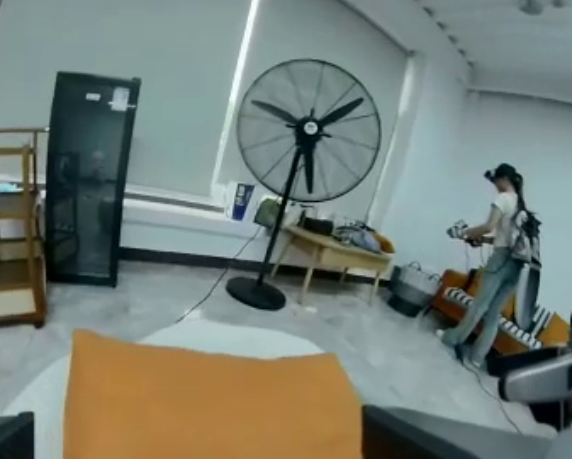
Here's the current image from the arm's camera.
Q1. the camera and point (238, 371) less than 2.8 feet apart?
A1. Yes

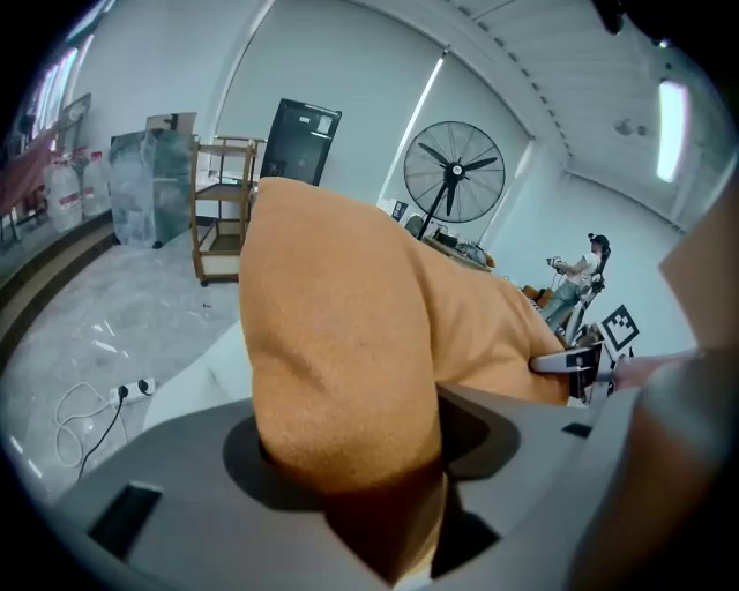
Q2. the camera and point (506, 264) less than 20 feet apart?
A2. Yes

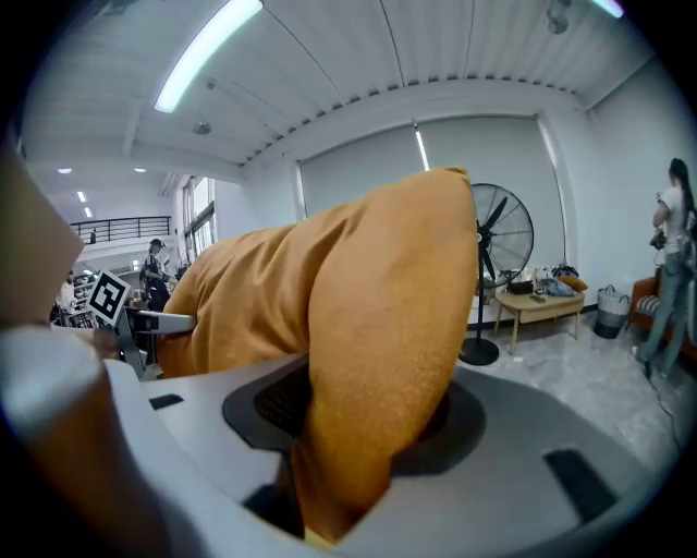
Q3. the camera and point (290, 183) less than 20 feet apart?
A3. Yes

